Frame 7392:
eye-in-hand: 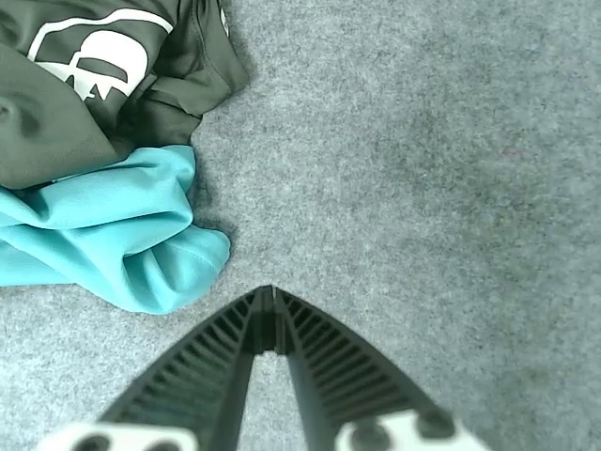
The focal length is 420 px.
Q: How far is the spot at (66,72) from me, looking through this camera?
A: 23.0 cm
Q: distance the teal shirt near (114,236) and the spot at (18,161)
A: 6.2 cm
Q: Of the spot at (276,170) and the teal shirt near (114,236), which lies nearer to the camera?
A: the teal shirt near (114,236)
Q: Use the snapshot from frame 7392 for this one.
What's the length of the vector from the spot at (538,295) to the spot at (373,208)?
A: 11.3 cm
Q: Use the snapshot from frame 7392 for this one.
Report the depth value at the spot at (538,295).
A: 26.0 cm
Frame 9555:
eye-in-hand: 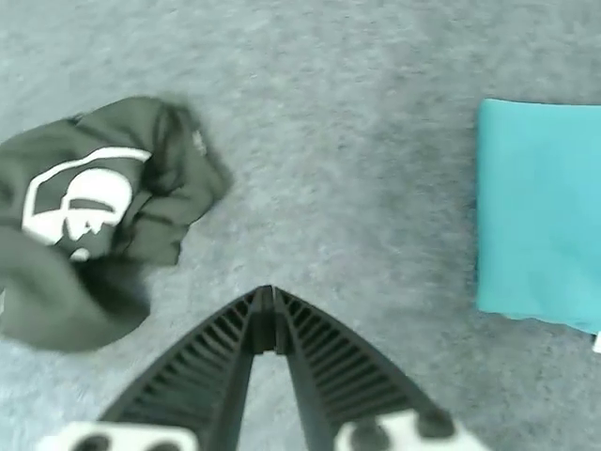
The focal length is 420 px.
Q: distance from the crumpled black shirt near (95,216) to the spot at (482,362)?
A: 26.8 cm
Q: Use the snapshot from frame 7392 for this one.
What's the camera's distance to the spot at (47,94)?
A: 22.7 cm
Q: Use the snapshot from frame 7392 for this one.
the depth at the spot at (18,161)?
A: 22.5 cm
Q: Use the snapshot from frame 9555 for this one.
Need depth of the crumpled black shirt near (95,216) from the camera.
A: 27.2 cm
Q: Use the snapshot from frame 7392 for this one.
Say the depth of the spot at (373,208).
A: 27.0 cm
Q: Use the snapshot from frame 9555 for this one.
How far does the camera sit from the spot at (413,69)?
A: 31.0 cm
